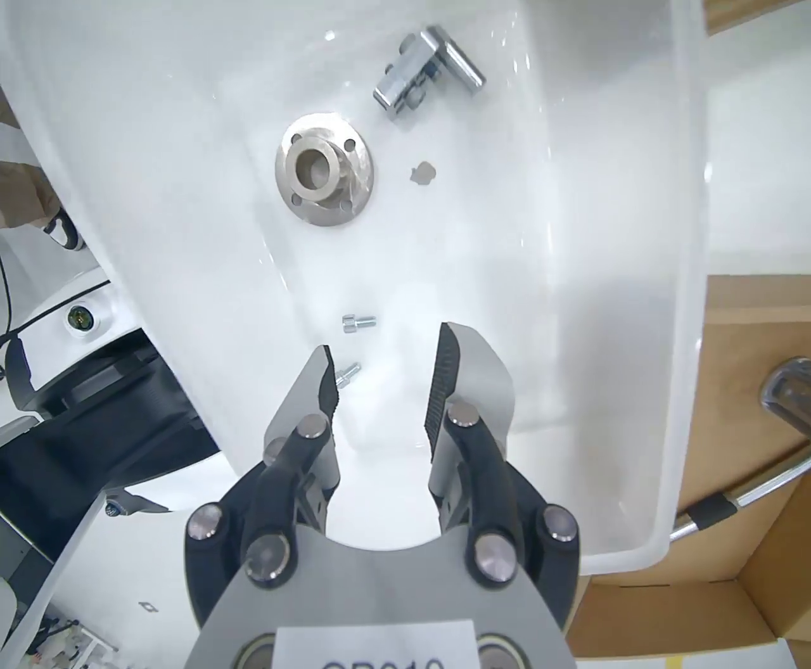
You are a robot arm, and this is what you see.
Operator: After rotating the image 180 degrees, would the flanged metal hub seen at (325,173) be shown lower than the small bolt seen at (353,324)?
Robot: yes
Operator: Suppose the gripper picks items starting from the bottom of the frame and working up. Which of the small bolt seen at (353,324) or the flanged metal hub seen at (325,173) does it pick second?
Robot: the flanged metal hub
